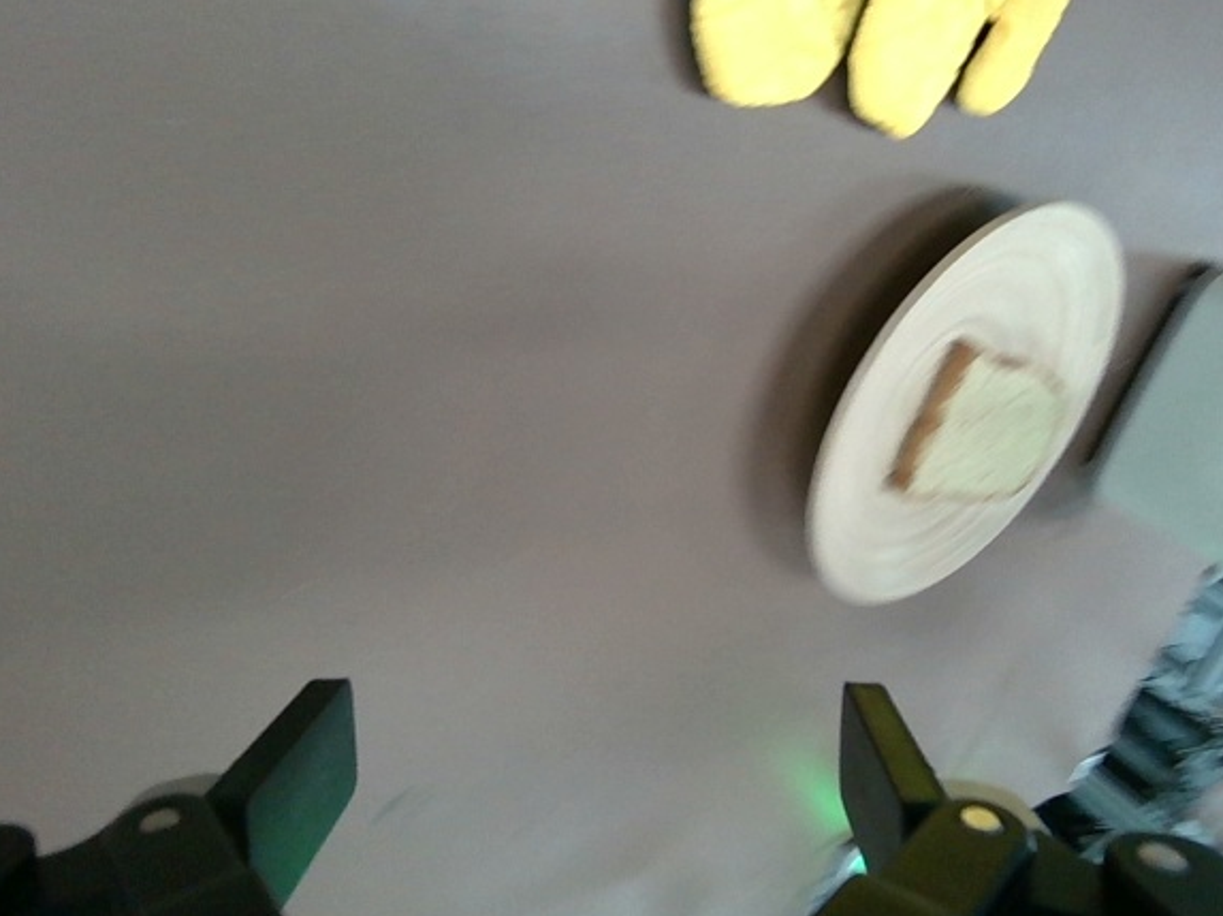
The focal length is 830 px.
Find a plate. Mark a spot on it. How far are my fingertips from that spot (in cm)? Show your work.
Where the fingertips would meet: pixel (597, 730), depth ≈ 16.4 cm
Plate: pixel (1034, 289), depth ≈ 56.4 cm
Ahead = object depth - fingertip depth = 56.4 - 16.4 = 40.0 cm
Right of the fingertips ≈ 27.4 cm
Down from the fingertips ≈ -15.0 cm
Straight-line distance = sqrt(ahead^2 + right^2 + down^2) = sqrt(40.0^2 + 27.4^2 + (-15.0)^2) = 50.8 cm
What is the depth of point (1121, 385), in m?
0.79
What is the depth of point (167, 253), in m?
0.28
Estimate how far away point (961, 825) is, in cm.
10.5
